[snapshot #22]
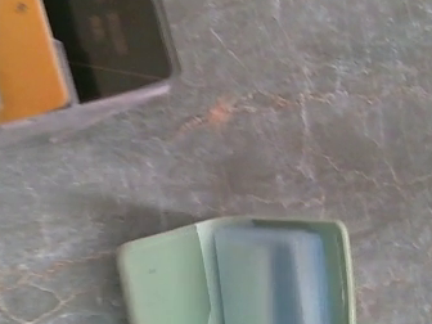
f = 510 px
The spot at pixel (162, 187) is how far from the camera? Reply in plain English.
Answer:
Approximately 24.2cm.
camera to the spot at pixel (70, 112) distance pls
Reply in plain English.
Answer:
About 16.5cm from the camera.
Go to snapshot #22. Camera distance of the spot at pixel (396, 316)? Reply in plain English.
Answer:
Around 33.0cm.
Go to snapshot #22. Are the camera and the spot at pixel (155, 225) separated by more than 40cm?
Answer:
no
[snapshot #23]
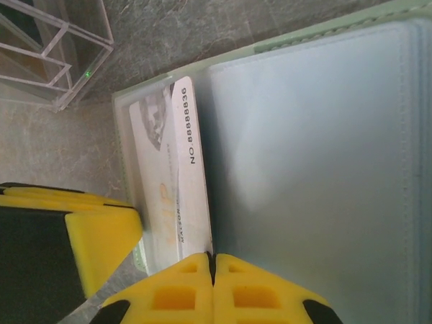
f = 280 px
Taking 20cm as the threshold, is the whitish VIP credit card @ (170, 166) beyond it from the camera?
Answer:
no
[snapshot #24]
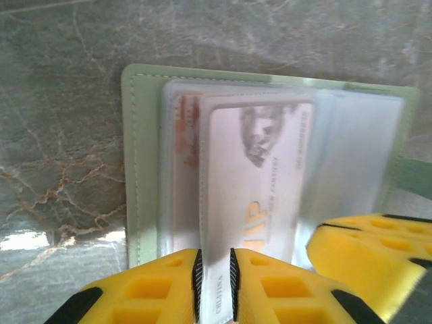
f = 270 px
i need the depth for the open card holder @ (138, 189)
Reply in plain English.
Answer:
About 10.3cm from the camera.
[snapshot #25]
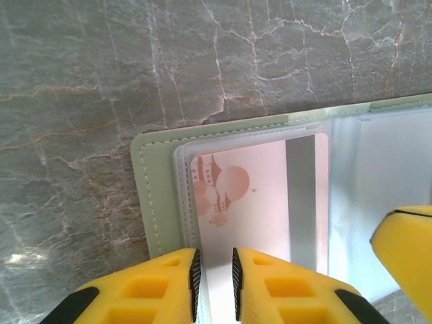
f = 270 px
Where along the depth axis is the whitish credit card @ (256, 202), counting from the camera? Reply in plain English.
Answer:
It's about 10.4cm away.
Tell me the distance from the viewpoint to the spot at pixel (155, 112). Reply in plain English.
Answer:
I'd say 8.7cm.
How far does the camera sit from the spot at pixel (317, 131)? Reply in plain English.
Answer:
Around 10.9cm.
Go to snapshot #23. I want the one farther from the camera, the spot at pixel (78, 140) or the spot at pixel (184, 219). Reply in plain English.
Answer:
The spot at pixel (78, 140) is the more distant one.
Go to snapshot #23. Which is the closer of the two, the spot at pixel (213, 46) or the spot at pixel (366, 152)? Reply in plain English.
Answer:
Pretty sure it's the spot at pixel (366, 152).
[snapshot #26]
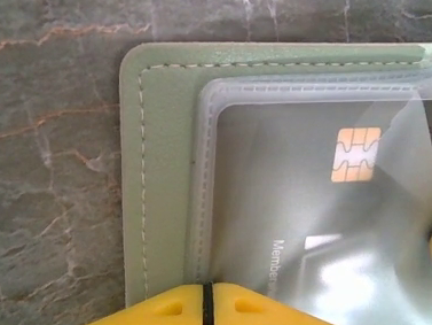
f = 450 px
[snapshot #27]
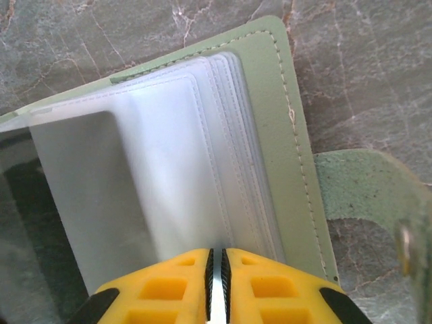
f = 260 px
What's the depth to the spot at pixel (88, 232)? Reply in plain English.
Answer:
Roughly 10.3cm.
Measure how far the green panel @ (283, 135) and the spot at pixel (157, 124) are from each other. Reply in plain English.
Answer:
Around 4.0cm, point to point.
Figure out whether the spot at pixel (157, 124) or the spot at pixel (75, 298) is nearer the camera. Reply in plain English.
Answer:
The spot at pixel (157, 124) sits closer.
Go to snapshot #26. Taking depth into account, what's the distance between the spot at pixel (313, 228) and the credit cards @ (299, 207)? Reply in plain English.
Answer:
About 0.7cm, straight-line.
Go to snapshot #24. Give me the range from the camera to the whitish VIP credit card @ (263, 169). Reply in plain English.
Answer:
I'd say 10.2cm.
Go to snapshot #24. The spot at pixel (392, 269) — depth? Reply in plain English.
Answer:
Roughly 8.6cm from the viewpoint.
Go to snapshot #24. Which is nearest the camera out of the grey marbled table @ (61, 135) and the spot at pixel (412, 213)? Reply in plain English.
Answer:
Looks like the grey marbled table @ (61, 135).
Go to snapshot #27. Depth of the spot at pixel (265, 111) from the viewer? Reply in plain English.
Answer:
Roughly 7.8cm.
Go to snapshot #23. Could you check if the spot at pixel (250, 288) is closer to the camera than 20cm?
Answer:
yes
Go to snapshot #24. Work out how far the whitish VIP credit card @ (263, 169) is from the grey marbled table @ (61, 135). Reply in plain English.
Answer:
Best guess: 7.2cm.
